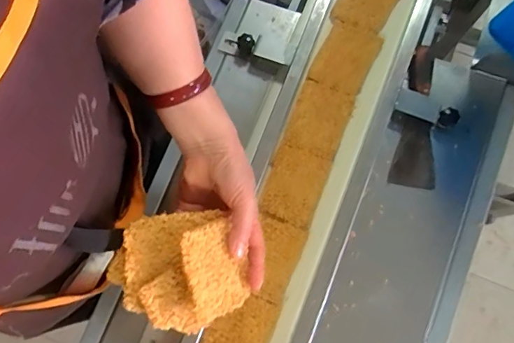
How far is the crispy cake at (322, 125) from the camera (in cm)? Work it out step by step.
Edge pixels: (331, 88), (306, 150)
Physical size ≈ 8.4 cm
Size in pixels = sqrt((331 - 306)^2 + (150 - 88)^2) = 67 px
Focal length ≈ 470 px
Distance = focal length * physical size / size in pixels = 470 * 8.4 / 67 = 58.9 cm
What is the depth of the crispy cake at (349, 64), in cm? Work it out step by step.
Edge pixels: (359, 28), (329, 88)
Physical size ≈ 8.6 cm
Size in pixels = sqrt((359 - 329)^2 + (88 - 28)^2) = 67 px
Distance = focal length * physical size / size in pixels = 470 * 8.6 / 67 = 60.3 cm
